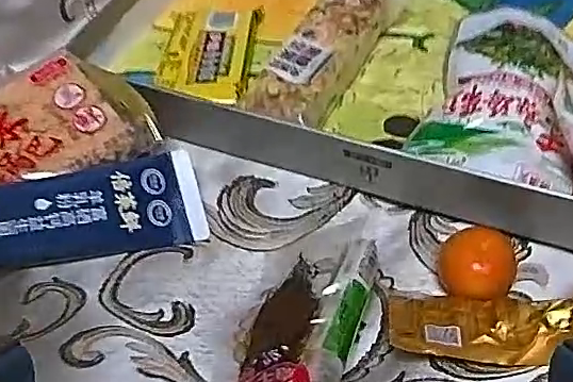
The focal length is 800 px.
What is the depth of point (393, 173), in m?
0.37
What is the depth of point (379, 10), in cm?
45.5
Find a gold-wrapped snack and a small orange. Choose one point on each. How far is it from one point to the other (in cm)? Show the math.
Gold-wrapped snack: at (496, 326), depth: about 29.6 cm
Small orange: at (477, 262), depth: about 32.3 cm
Gap in the image plane: about 2.2 cm
Depth gap = 32.3 - 29.6 = 2.7 cm
Distance = sqrt(gap in the image plane^2 + depth gap^2) = sqrt(2.2^2 + 2.7^2) = 3.5 cm
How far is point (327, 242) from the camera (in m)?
0.36
